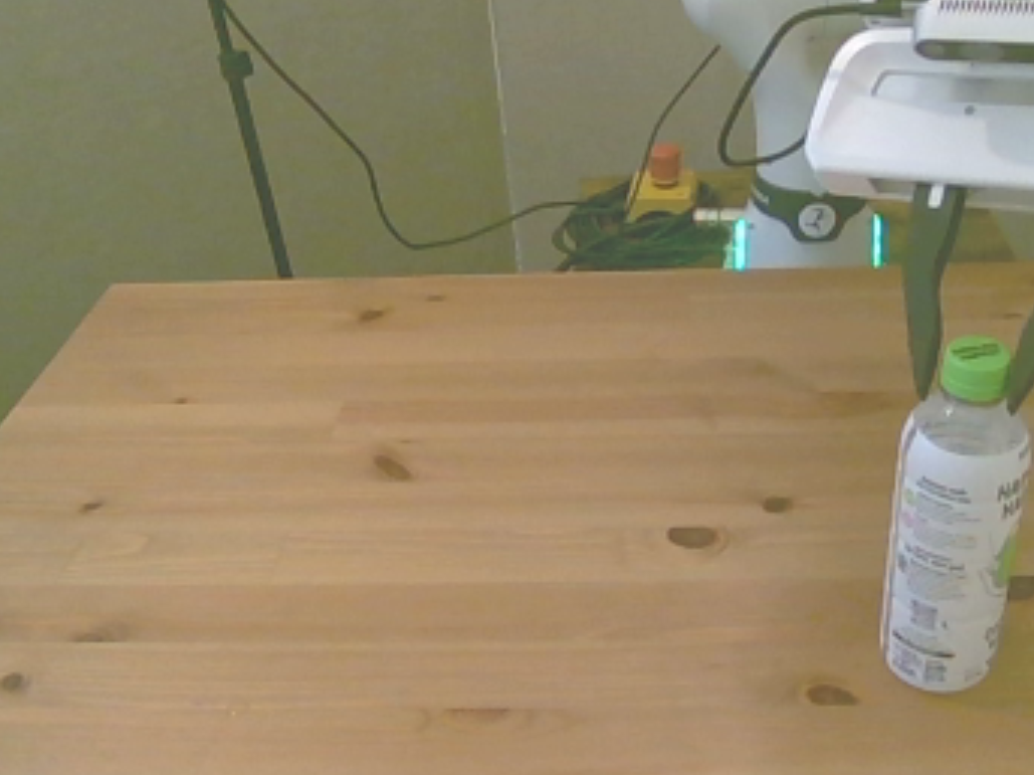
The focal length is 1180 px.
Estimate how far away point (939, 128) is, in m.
0.55
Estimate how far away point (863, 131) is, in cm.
56.6
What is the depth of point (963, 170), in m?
0.54
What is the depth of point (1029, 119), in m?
0.54
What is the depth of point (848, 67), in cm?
57.5
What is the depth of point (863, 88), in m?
0.57
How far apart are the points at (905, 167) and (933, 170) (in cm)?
1.3
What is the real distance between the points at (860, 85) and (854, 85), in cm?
0.3
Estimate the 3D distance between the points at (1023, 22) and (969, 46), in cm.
2.8
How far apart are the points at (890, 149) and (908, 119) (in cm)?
1.7
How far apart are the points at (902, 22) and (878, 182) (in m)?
0.08
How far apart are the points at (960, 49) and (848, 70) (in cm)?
5.3
